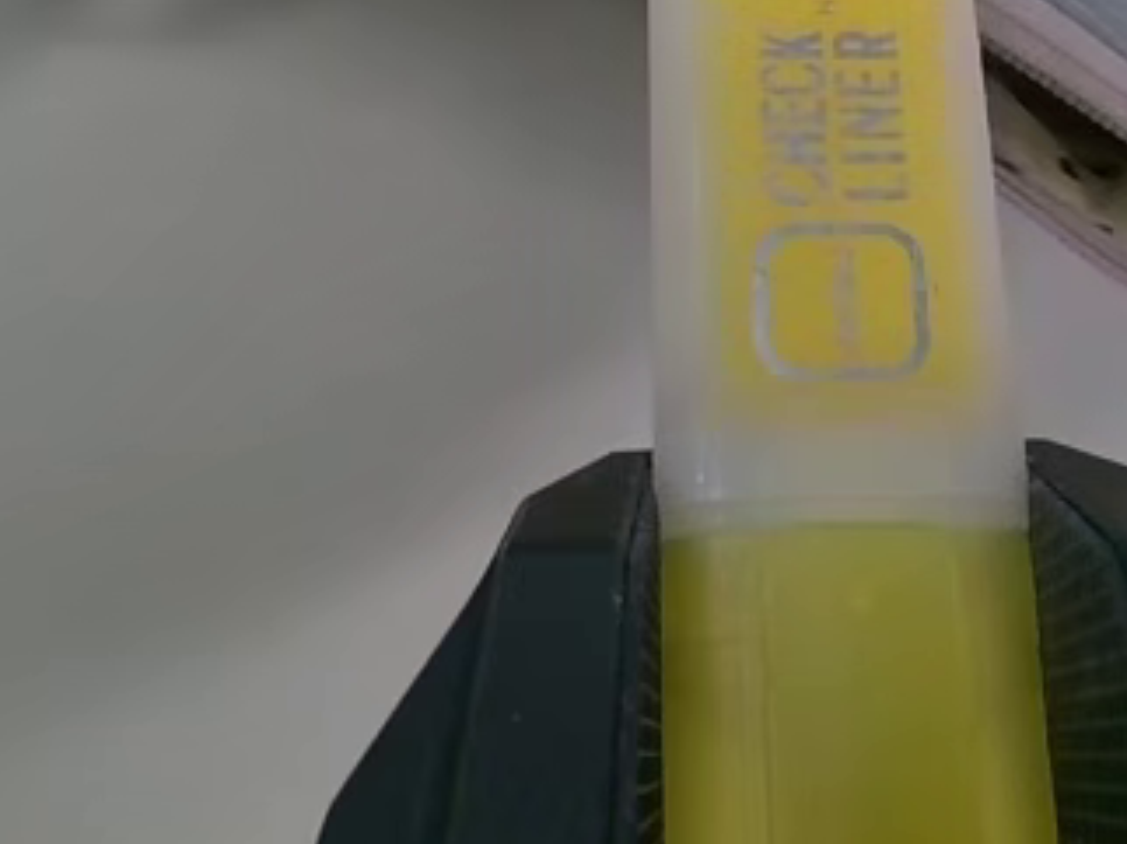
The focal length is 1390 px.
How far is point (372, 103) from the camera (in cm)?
17.7
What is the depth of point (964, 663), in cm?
8.4
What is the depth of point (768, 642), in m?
0.085
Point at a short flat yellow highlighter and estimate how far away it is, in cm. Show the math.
Location: (820, 201)
Endpoints: (658, 382), (1001, 371)
Size in pixels = √((1001 - 658)² + (382 - 371)²) = 343 px
Real size ≈ 2.3 cm
Distance from the camera = focal length × real size / size in pixels = 1390 × 2.3 / 343 = 9.3 cm
